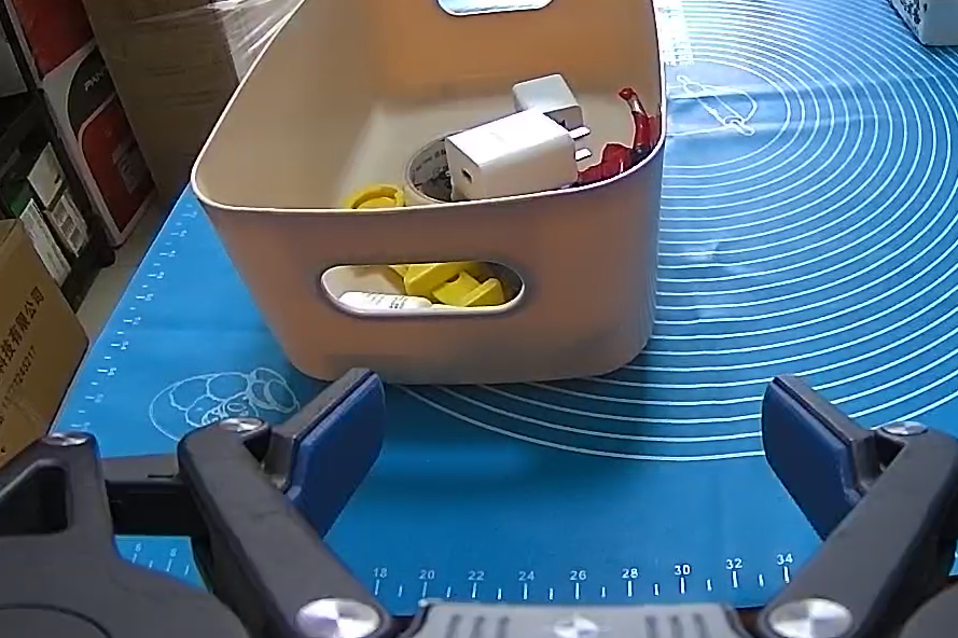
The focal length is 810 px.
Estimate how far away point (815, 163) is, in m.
0.478
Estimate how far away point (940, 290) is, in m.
0.383
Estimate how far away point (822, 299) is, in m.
0.390
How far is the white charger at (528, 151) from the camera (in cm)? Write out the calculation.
Actual size ≈ 6.3 cm
Endpoints: (448, 167), (574, 143)
Apparent size = sqrt((574 - 448)^2 + (167 - 143)^2) = 128 px
Depth = focal length * actual size / apparent size = 810 * 6.3 / 128 = 39.9 cm
